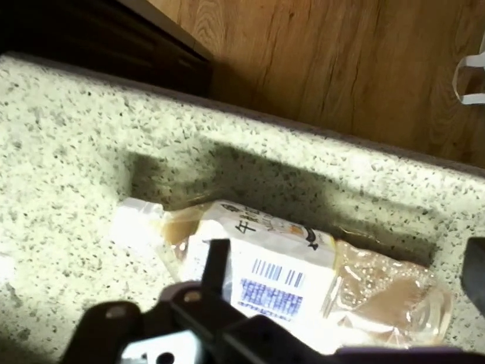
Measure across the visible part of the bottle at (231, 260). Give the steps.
Actual size ~ 23.9 cm
Edges: (113, 219), (444, 334)
Size in pixels = sqrt((444 - 113)**2 + (334 - 219)**2) = 350 px
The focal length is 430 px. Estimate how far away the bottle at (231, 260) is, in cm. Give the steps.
Depth = focal length * actual size / size in pixels = 430 * 23.9 / 350 = 29.4 cm
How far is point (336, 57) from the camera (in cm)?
109.2
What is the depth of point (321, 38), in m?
1.085
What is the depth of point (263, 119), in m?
0.304
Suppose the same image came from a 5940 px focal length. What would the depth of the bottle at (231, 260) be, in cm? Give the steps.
Depth = focal length * actual size / size in pixels = 5940 * 23.9 / 350 = 405.6 cm
